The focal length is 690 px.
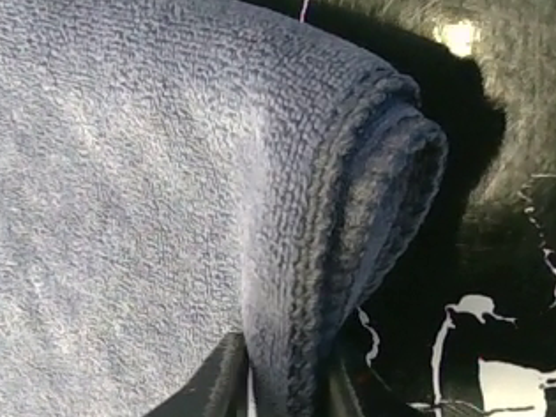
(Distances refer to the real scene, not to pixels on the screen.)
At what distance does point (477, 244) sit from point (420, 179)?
1.7 cm

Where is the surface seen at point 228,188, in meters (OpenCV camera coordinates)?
(-0.009, -0.004, 0.134)

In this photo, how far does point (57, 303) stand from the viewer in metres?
0.186

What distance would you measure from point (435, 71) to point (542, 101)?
1.9cm

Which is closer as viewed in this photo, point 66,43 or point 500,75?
point 500,75

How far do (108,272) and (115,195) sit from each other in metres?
0.023

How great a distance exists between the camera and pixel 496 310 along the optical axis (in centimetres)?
12.5

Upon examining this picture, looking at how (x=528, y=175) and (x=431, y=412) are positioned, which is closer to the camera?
(x=528, y=175)

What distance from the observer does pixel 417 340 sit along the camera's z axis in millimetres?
136

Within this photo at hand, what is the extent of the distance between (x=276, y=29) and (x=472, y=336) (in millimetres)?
67

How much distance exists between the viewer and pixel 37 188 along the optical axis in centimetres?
17.4

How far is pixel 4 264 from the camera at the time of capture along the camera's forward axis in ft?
0.638

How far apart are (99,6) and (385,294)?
0.274ft

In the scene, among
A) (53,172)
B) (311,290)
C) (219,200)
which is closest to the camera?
(311,290)

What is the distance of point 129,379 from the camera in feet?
0.581

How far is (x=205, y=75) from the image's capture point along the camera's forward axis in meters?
0.126

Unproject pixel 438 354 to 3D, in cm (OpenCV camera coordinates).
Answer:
(3.2, 2.9, 13.4)

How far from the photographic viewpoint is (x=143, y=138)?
0.144 m

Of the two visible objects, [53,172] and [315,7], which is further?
[53,172]

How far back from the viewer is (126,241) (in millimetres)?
161

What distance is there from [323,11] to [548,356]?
0.245 feet

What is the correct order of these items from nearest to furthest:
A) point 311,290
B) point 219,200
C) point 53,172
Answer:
1. point 311,290
2. point 219,200
3. point 53,172

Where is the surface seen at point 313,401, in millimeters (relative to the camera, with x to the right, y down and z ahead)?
(6, 34, 119)
